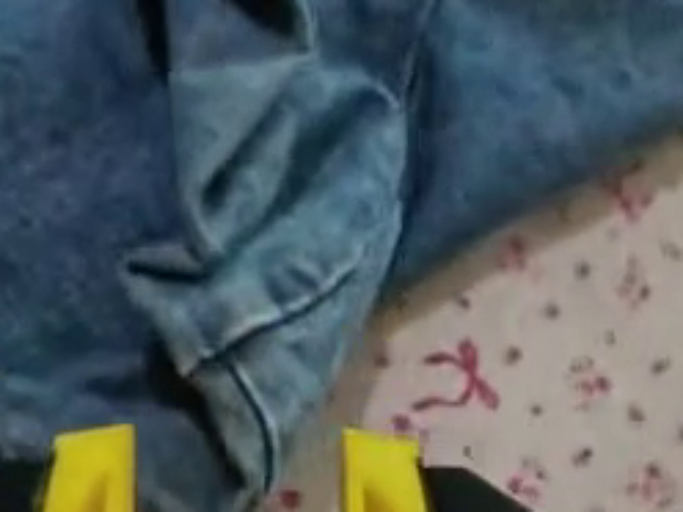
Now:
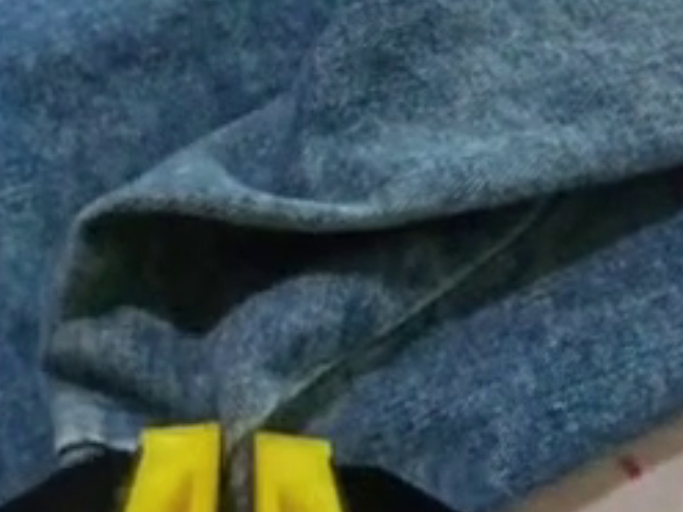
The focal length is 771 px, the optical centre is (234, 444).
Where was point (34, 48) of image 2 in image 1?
out of view
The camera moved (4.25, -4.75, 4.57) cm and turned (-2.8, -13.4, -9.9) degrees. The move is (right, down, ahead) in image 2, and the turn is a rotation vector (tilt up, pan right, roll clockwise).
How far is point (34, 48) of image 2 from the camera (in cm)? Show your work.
In image 1: out of view, so can't triangulate
Depth by eye ≈ 19.5 cm
